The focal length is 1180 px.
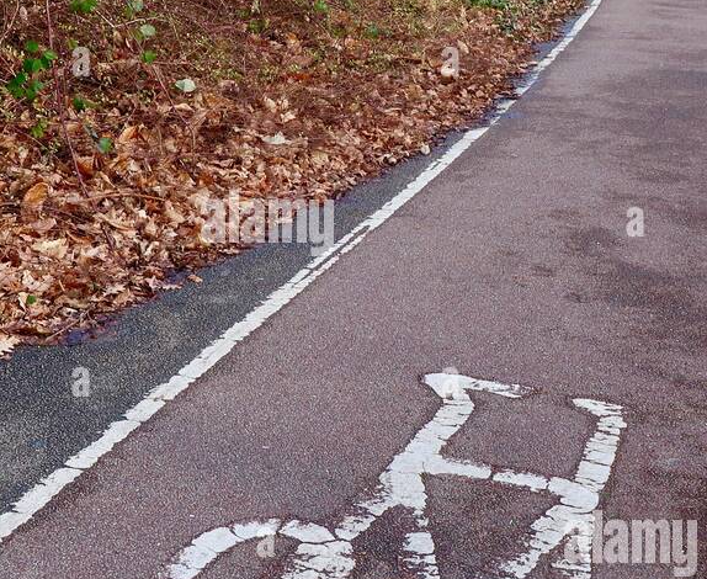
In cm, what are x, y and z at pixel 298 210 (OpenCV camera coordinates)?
(-43, -62, 915)

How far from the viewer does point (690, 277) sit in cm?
771

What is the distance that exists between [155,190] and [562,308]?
3.22 meters

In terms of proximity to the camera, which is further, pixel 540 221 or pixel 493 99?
pixel 493 99

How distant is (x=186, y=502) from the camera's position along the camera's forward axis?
4.87m

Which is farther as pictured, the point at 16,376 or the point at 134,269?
the point at 134,269

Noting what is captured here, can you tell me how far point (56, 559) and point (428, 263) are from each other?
404 cm

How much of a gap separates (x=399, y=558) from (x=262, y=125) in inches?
264

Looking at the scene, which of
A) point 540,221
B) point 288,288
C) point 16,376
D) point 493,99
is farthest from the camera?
point 493,99

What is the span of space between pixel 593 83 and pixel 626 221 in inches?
216

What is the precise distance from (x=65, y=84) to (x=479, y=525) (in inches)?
224

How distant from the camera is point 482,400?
234 inches

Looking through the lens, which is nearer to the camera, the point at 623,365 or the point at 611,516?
the point at 611,516

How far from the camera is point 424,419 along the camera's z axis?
5.70 meters

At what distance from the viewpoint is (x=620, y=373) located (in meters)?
6.28

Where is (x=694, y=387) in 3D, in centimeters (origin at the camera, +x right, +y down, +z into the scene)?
(172, 50, 614)

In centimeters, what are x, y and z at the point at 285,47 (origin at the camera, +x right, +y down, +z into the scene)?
(-75, -264, 1284)

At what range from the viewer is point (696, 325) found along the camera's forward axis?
6.94 metres

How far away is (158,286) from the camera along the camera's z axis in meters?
7.41

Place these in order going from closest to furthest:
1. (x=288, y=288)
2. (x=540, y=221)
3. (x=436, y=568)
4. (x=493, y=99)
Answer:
(x=436, y=568) < (x=288, y=288) < (x=540, y=221) < (x=493, y=99)

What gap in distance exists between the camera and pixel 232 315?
696cm

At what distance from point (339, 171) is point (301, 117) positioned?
3.96 ft

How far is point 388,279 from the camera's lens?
7642 millimetres
